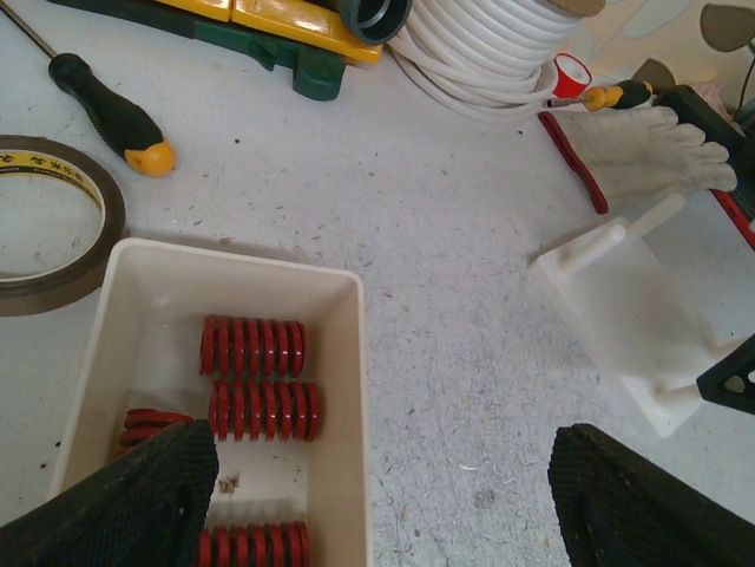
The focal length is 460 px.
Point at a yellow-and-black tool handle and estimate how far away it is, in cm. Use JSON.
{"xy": [126, 129], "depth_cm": 26.7}
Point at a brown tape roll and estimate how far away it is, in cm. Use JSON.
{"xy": [25, 156], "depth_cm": 24.8}
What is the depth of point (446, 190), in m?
0.383
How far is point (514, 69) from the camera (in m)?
0.426
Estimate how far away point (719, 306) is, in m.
0.455
